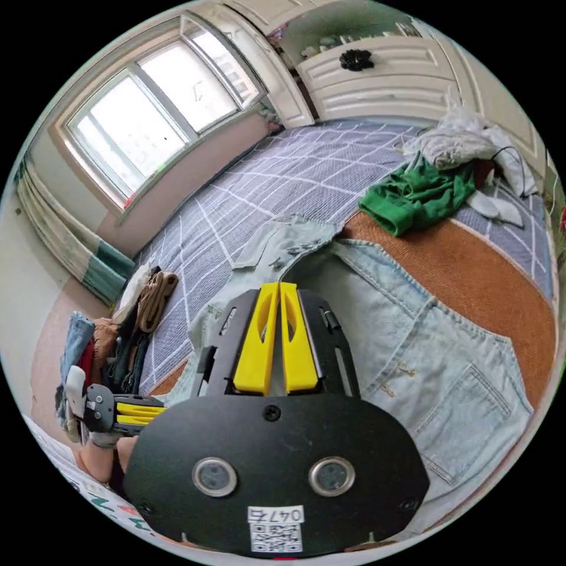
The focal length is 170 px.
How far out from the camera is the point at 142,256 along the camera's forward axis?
1.577 m

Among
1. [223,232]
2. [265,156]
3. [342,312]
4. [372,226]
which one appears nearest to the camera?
[342,312]

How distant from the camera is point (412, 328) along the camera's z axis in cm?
25.7

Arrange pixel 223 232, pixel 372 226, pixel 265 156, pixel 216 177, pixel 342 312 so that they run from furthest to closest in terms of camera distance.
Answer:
pixel 216 177, pixel 265 156, pixel 223 232, pixel 372 226, pixel 342 312

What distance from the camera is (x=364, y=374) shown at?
0.257 m

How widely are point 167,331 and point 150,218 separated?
6.179 feet

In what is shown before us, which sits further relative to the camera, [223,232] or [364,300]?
[223,232]

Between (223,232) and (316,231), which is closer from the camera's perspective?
(316,231)

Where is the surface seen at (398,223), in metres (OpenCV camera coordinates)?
(0.280, -0.160, 0.333)

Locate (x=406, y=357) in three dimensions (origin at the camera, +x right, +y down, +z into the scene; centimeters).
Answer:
(21.9, 12.3, 23.7)

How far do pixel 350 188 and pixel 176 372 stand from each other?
91.0 cm

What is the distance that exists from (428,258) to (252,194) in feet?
3.116

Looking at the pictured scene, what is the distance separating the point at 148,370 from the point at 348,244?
87.1 cm

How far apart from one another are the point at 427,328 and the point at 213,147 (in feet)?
8.335

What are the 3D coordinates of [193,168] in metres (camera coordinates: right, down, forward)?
(-1.125, -1.488, 1.568)

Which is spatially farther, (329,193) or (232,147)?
(232,147)

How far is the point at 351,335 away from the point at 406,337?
10.8 cm

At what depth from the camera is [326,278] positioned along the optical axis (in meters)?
0.383

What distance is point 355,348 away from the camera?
288 mm

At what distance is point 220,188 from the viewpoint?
1329 mm

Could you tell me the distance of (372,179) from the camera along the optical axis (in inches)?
20.63

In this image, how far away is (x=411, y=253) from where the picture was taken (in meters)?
0.331

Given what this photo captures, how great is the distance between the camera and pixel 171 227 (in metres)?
1.478
